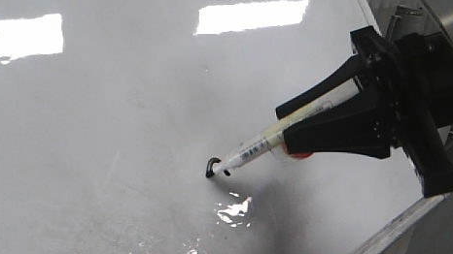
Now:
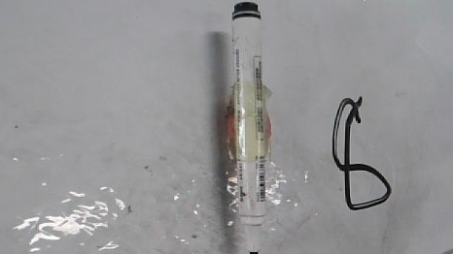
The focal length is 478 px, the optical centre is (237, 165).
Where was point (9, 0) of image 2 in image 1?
out of view
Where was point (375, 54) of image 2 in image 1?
[229, 114]
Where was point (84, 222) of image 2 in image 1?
out of view
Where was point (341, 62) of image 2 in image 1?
[199, 129]
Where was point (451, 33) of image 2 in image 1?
[294, 77]
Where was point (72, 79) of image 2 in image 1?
out of view
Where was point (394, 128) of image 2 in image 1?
[262, 171]
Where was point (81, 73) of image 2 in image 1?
out of view
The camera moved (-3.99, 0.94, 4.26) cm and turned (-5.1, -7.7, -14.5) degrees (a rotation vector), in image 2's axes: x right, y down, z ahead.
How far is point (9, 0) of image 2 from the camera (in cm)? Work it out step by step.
In image 1: out of view, so can't triangulate
Estimated depth ≈ 20.3 cm
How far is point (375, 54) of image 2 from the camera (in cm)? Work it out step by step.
In image 1: (229, 114)
Lens distortion: small
With the camera's turn undone = (229, 114) rotated by (5.1, 7.7, 14.5) degrees = (312, 78)
Shift in x = 312 - 375 = -63 px
Pixels from centre = 312 - 237 = 75 px
Depth = (focal length × move right - pixels from centre × move ahead) / shift = (478 × (-3.99) - 75 × 4.26) / (-63) = (-1907.22 - 319.5) / (-63) = -2226.72 / (-63) = 35.3 cm
